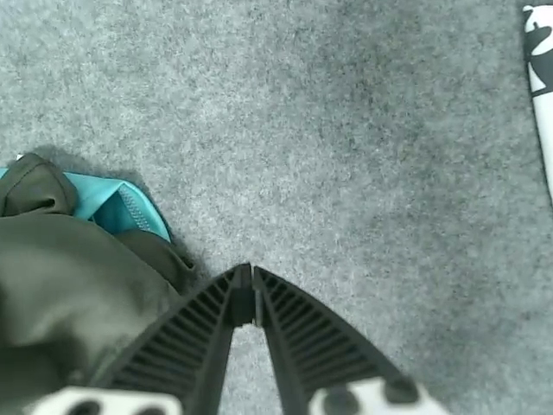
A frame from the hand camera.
Can you measure the surface at (538,368) to the surface at (180,171)? Round it.
Around 0.27 meters
Estimate the camera's range to the surface at (538,368). Round it.
Around 0.26 meters
Of the surface at (180,171) and the surface at (339,380), which has the smaller depth?
The surface at (339,380)
Could you estimate how far the surface at (354,371) is from the camera? Round it.
Around 0.08 meters
How far back from the lens is the surface at (173,51)? Round it.
Around 0.20 meters
depth of the surface at (374,158)
Round it.
Around 0.22 meters
